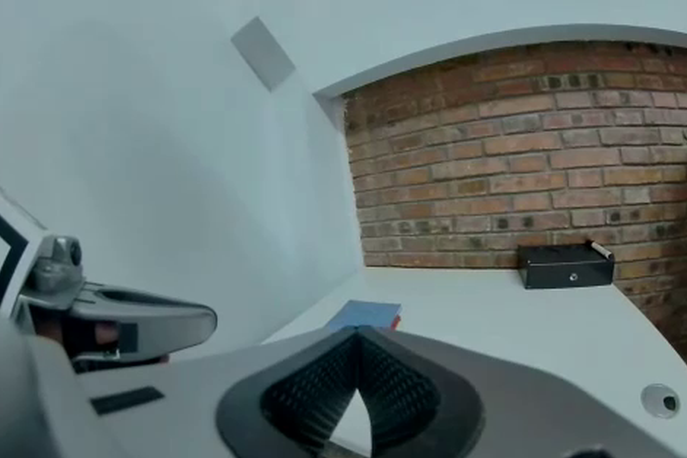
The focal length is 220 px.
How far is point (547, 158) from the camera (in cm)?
52.7
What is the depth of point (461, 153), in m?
0.65
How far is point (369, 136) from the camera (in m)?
0.78
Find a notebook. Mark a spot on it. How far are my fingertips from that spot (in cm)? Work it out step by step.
Where the fingertips would meet: pixel (348, 324), depth ≈ 10.7 cm
Notebook: pixel (366, 317), depth ≈ 48.9 cm
Ahead = object depth - fingertip depth = 48.9 - 10.7 = 38.2 cm
Right of the fingertips ≈ 1.8 cm
Down from the fingertips ≈ 17.3 cm
Distance = sqrt(ahead^2 + right^2 + down^2) = sqrt(38.2^2 + 1.8^2 + 17.3^2) = 42.0 cm
